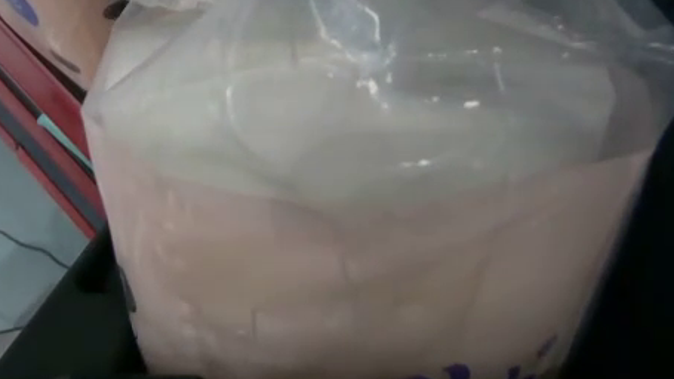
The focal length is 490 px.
Under 700 mm from the camera, the spot at pixel (77, 30)? True or false? Answer: True.
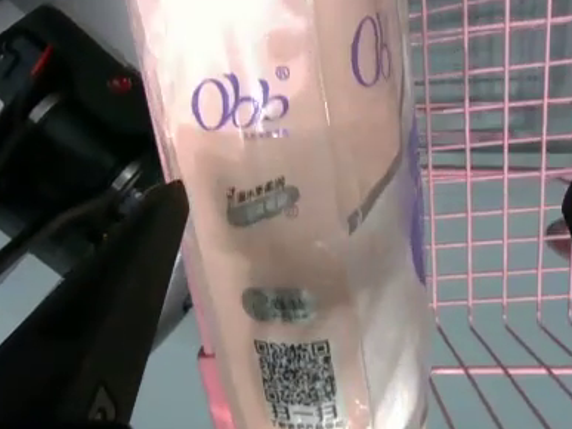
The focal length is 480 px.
Under 400 mm from the camera, the spot at pixel (398, 200)? True or false? Answer: True.
